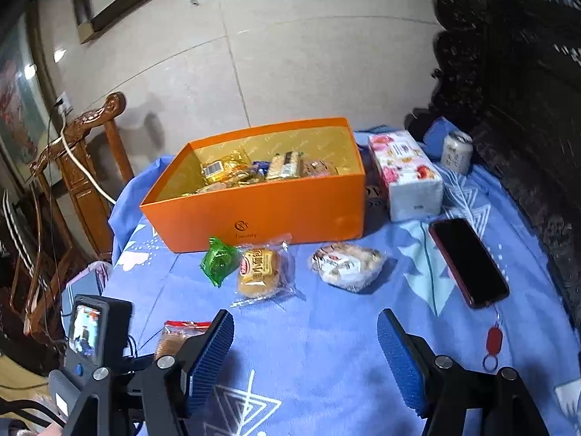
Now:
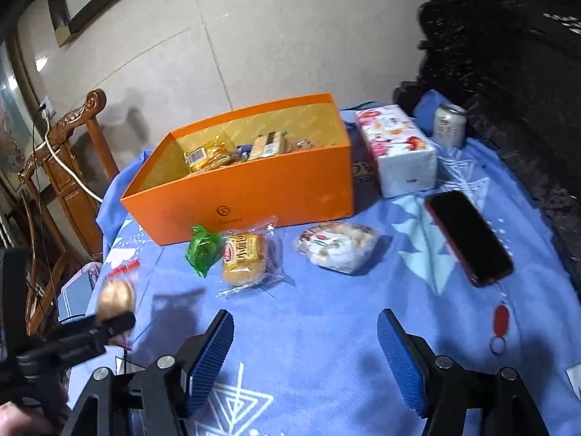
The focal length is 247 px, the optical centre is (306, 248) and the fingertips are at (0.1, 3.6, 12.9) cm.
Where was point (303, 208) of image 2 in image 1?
[316, 228]
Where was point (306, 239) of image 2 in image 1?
[318, 258]
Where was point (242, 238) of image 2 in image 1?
[258, 253]
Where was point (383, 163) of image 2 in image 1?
[393, 190]
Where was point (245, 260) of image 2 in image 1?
[260, 274]
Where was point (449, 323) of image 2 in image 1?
[446, 342]
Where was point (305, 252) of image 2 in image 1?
[317, 270]
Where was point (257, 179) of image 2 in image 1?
[274, 198]
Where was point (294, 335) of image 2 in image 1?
[302, 346]
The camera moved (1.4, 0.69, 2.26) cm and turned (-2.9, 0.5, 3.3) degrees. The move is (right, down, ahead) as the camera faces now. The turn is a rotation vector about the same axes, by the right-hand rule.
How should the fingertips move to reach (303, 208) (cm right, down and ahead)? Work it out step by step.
Match in image 1: (316, 228)
Lens distortion: small
Without the rotation = (316, 228) rotated by (2.9, -0.5, -3.3) degrees = (312, 215)
Parallax in x = 312 - 303 = 9 px, too small to triangulate
Depth ≈ 32.6 cm
Right of the camera = (x - centre x) · depth / focal length = (303 - 306) · 32.6 / 247 = -0.4 cm
Down from the camera = (y - centre y) · depth / focal length = (208 - 248) · 32.6 / 247 = -5.3 cm
Offset = (right, down, depth) - fingertips = (-0.4, -5.3, 32.6) - (0.1, 3.6, 12.9) = (-0.5, -8.9, 19.7) cm
Would the fingertips close on that exact spot? no
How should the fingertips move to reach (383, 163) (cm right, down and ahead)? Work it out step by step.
Match in image 1: (393, 190)
Lens distortion: small
Without the rotation = (393, 190) rotated by (2.9, -0.5, -3.3) degrees = (388, 172)
Parallax in y = 172 - 163 = 9 px, too small to triangulate
Depth ≈ 30.8 cm
Right of the camera ≈ 10.5 cm
Down from the camera ≈ -11.5 cm
Offset = (right, down, depth) - fingertips = (10.5, -11.5, 30.8) - (0.1, 3.6, 12.9) = (10.4, -15.1, 17.9) cm
Would the fingertips close on that exact spot? no
